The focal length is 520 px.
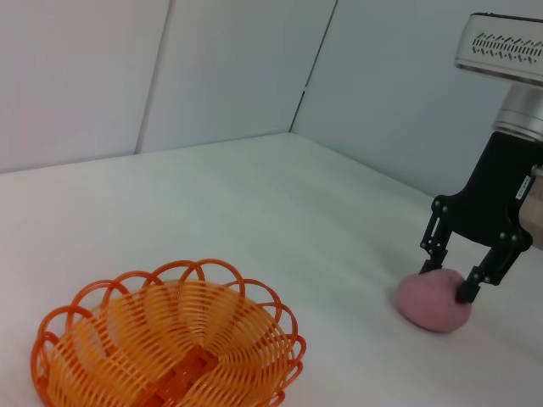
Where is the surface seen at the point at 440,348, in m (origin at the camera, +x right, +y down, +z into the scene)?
(0.145, 0.119, 0.433)

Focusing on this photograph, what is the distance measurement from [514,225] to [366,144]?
500 mm

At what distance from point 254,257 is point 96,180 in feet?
0.574

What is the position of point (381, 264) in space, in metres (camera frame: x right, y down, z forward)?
(0.121, 0.061, 0.544)

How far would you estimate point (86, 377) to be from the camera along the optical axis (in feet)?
0.910

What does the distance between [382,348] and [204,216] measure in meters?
0.210

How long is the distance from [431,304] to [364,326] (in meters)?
0.063

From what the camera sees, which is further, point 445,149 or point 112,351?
point 445,149

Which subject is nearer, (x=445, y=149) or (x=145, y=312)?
(x=145, y=312)

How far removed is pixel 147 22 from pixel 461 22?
1.609 feet

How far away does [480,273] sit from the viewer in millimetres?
417

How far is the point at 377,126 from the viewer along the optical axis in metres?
0.865

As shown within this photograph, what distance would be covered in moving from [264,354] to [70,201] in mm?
236

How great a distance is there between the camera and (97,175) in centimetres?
51.7

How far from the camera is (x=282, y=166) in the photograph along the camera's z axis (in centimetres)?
73.1

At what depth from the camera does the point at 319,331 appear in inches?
15.73

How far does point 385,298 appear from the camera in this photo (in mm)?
480

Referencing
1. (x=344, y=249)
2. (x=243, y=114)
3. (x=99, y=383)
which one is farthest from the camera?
(x=243, y=114)

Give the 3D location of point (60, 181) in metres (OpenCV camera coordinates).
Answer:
(-0.189, -0.022, 0.481)

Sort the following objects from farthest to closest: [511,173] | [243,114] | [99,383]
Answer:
[243,114] → [511,173] → [99,383]

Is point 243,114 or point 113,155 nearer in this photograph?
point 113,155

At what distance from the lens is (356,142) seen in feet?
2.909

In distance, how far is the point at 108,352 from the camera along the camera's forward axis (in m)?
0.299
